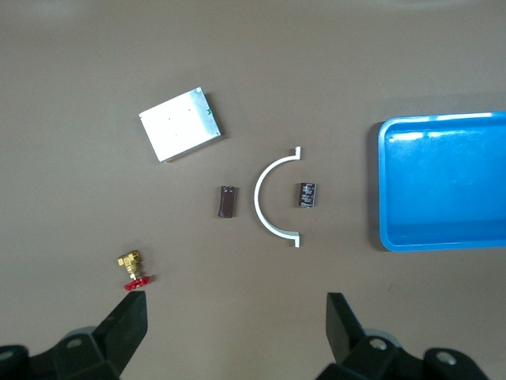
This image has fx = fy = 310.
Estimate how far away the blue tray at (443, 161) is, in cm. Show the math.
Real span ≈ 25.9 cm
Opposite edges: (441, 116), (444, 249)
Span in the image = √((444 − 441)² + (249 − 116)²) = 133 px
Distance from the camera = focal length × real span ÷ span in the image = 310 × 25.9 ÷ 133 = 60.4 cm
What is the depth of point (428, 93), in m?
0.61
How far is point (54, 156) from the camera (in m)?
0.63
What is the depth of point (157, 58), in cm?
61.0
